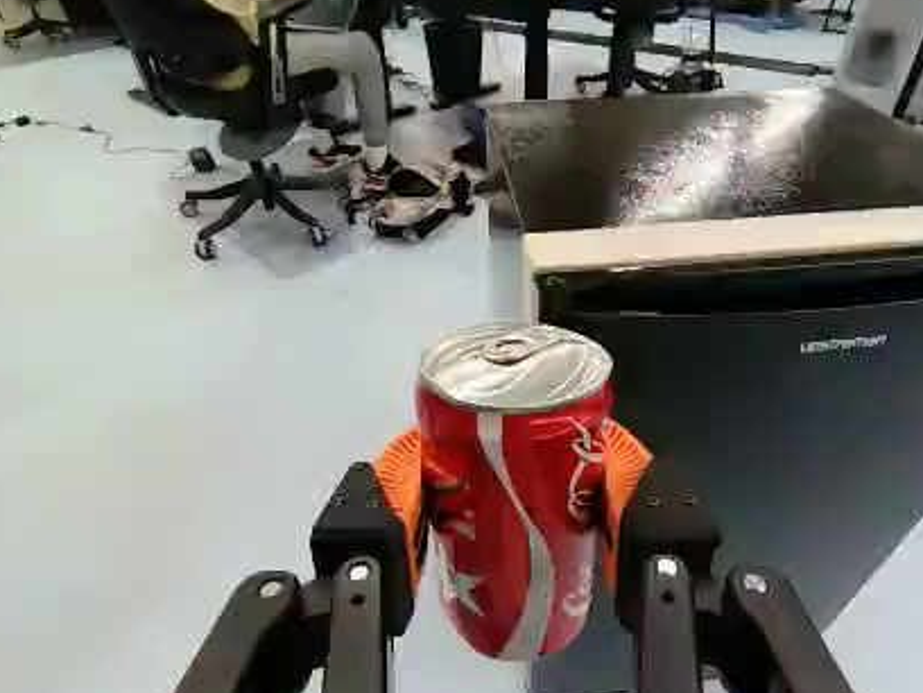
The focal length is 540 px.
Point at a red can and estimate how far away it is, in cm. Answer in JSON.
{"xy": [516, 399], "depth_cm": 14.5}
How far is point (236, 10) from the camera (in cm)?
145.6
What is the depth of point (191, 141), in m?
2.858
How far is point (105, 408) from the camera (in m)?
1.364
